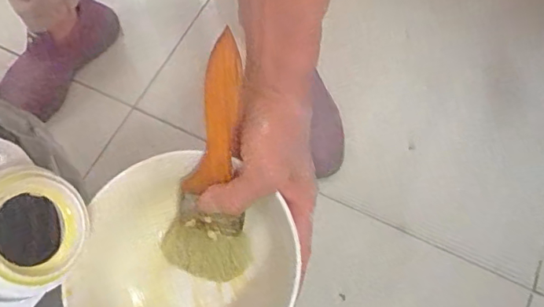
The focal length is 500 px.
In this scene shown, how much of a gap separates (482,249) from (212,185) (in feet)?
1.74

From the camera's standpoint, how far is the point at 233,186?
314 millimetres

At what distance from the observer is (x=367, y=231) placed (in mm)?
688

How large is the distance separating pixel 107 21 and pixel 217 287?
1.794 feet

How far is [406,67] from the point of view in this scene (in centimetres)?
79.2

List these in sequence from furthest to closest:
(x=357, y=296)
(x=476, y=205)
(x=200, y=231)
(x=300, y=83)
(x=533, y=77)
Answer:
(x=533, y=77) > (x=476, y=205) > (x=357, y=296) > (x=200, y=231) > (x=300, y=83)

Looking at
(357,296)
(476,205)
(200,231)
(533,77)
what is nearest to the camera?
(200,231)

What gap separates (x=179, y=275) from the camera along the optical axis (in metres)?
0.37

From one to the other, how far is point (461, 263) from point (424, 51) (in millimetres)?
335

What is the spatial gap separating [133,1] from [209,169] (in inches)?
51.45

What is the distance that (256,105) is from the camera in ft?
1.04

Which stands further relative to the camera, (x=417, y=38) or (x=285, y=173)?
(x=417, y=38)

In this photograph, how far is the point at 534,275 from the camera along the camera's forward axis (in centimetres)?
69.2

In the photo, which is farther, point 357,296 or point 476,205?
point 476,205

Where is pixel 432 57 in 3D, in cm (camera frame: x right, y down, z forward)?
(25.9, -15.4, 80.2)

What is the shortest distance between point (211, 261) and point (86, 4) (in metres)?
0.55

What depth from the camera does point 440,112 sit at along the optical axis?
2.559 feet

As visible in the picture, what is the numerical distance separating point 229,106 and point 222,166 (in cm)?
4.3

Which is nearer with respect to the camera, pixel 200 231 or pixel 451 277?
pixel 200 231

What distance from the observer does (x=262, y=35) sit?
0.31 meters

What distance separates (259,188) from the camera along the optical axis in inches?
12.14

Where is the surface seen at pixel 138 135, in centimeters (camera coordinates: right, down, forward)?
(-19.9, -2.8, 74.3)

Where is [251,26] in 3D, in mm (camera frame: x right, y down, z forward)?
(-13, -79, 309)
